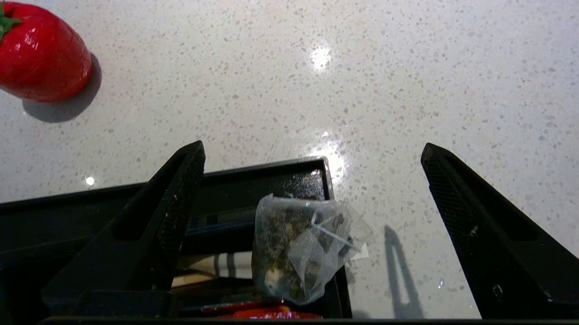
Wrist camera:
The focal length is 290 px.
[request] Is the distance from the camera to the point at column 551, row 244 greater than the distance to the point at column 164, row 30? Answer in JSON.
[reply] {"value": false}
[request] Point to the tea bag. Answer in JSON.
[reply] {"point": [302, 248]}
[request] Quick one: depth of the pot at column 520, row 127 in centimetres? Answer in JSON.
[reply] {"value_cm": null}
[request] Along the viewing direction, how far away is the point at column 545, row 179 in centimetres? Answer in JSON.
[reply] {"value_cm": 20.4}
